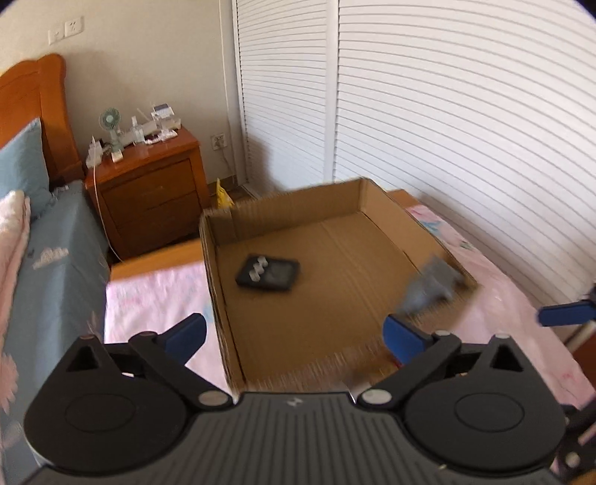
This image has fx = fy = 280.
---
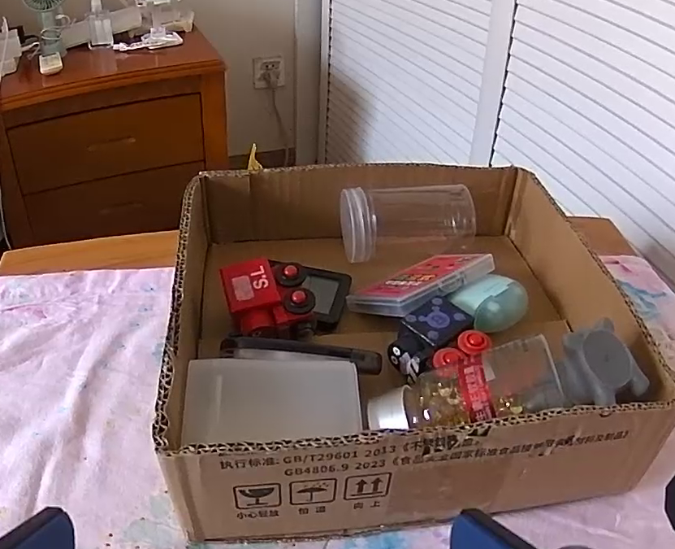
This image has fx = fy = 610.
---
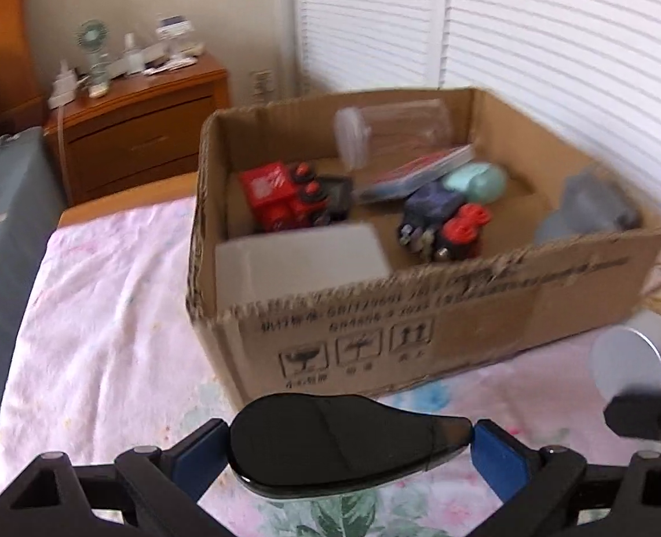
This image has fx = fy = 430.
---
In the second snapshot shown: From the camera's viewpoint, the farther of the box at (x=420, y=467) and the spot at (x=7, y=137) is the spot at (x=7, y=137).
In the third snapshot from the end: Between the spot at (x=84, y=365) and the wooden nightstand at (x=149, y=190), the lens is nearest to the spot at (x=84, y=365).
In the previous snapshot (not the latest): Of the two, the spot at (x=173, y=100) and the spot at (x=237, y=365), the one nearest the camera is the spot at (x=237, y=365).
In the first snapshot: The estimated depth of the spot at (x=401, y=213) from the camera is 34.0 centimetres.
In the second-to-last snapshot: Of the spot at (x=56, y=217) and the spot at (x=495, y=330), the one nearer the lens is the spot at (x=495, y=330).
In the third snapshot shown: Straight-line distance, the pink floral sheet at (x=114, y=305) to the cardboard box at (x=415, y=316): 20.8 centimetres.
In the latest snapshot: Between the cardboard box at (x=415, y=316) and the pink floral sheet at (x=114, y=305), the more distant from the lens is the pink floral sheet.
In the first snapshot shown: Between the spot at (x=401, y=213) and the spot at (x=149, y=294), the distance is 35.2 centimetres.
